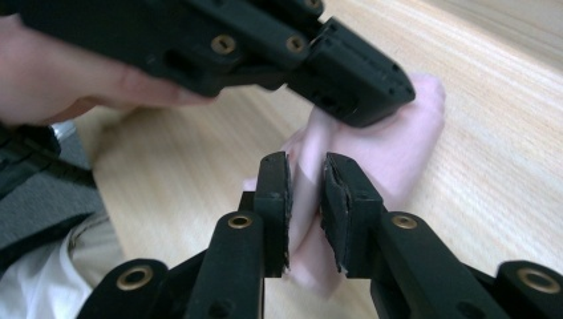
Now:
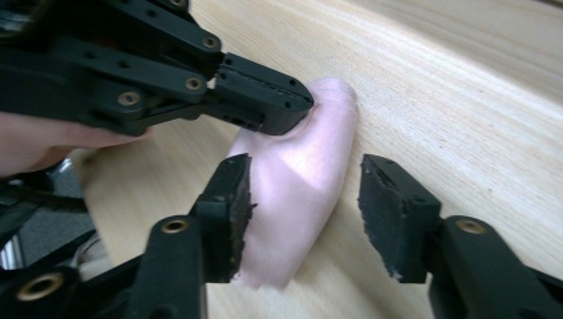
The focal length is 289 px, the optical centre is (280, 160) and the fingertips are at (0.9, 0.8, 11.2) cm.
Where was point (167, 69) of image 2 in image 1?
[267, 21]
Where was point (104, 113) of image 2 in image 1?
[186, 58]
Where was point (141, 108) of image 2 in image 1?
[236, 59]
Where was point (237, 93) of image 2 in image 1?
[340, 66]
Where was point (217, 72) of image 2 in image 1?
[317, 38]
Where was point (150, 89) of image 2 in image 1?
[244, 40]
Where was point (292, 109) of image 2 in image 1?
[396, 98]
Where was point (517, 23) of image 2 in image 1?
out of view
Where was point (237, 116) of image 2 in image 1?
[330, 94]
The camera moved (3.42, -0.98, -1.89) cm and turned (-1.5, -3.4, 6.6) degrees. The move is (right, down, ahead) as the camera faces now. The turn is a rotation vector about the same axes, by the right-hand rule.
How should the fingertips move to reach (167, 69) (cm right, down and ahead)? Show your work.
In image 1: (267, 21)
Lens distortion: small
Without the rotation = (267, 21) rotated by (1.5, 3.4, -6.6) degrees = (268, 13)
Shift in x = 268 − 167 = 101 px
Pixels from centre = 268 − 280 = -12 px
Depth = (focal length × move right − pixels from centre × move ahead) / shift = (289 × 3.42 − (-12) × (-1.89)) / 101 = (988.38 − 22.68) / 101 = 965.7 / 101 = 9.6 cm
Right of the camera = (x − centre x) × depth / focal length = (167 − 280) × 9.6 / 289 = -3.8 cm
Down from the camera = (y − centre y) × depth / focal length = (69 − 160) × 9.6 / 289 = -3.0 cm
Offset = (right, down, depth) − fingertips = (-3.8, -3.0, 9.6) − (0.9, 0.8, 11.2) = (-4.7, -3.8, -1.6) cm
Would closing now pinch that exact spot? no
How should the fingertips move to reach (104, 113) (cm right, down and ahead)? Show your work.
In image 1: (186, 58)
Lens distortion: small
Without the rotation = (186, 58) rotated by (1.5, 3.4, -6.6) degrees = (193, 62)
Shift in x = 193 − 104 = 89 px
Pixels from centre = 193 − 280 = -87 px
Depth = (focal length × move right − pixels from centre × move ahead) / shift = (289 × 3.42 − (-87) × (-1.89)) / 89 = (988.38 − 164.43) / 89 = 823.95 / 89 = 9.3 cm
Right of the camera = (x − centre x) × depth / focal length = (104 − 280) × 9.3 / 289 = -5.7 cm
Down from the camera = (y − centre y) × depth / focal length = (113 − 160) × 9.3 / 289 = -1.5 cm
Offset = (right, down, depth) − fingertips = (-5.7, -1.5, 9.3) − (0.9, 0.8, 11.2) = (-6.6, -2.3, -1.9) cm
Would closing now pinch that exact spot? no
